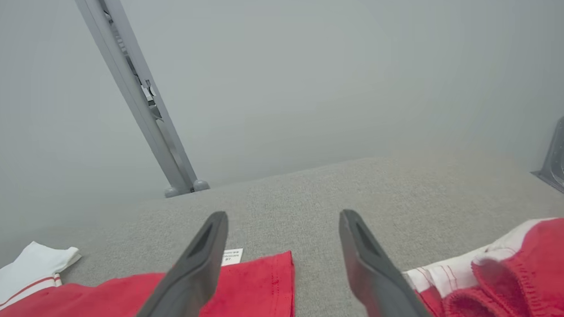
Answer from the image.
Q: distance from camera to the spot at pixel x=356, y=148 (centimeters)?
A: 72.3 cm or so.
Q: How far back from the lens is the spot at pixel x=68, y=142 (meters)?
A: About 0.673 m.
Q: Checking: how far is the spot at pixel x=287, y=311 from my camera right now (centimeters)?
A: That's 20.6 cm.
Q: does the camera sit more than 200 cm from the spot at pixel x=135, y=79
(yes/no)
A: No.
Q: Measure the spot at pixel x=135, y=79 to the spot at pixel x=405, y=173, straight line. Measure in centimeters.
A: They're about 58.7 cm apart.
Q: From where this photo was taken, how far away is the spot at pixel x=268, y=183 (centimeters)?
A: About 41.4 cm from the camera.
